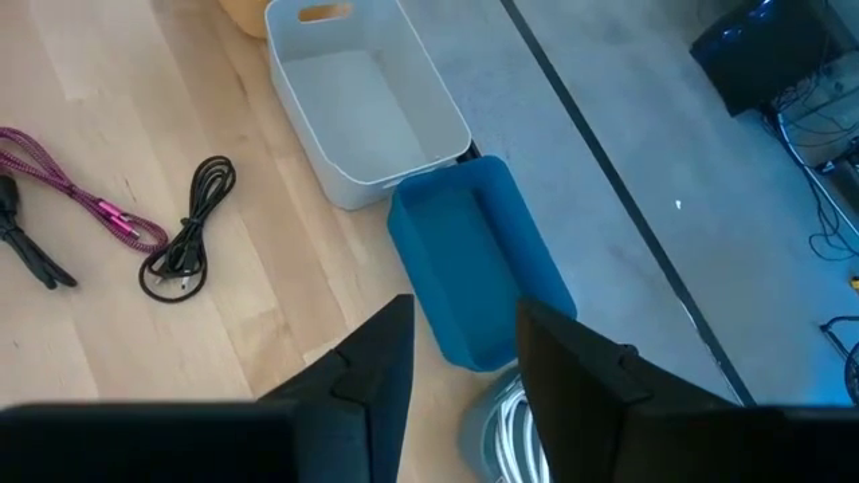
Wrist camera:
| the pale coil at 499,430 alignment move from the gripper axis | 1.8 inches to the right, 7.9 inches down |
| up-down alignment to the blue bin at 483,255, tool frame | 5.0 inches down |
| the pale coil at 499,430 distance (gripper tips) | 10.4 inches |
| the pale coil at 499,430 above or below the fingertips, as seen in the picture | below |
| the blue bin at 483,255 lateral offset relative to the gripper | 2.0 inches to the right |
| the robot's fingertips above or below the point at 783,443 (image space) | above |
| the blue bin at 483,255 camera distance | 18.6 inches |
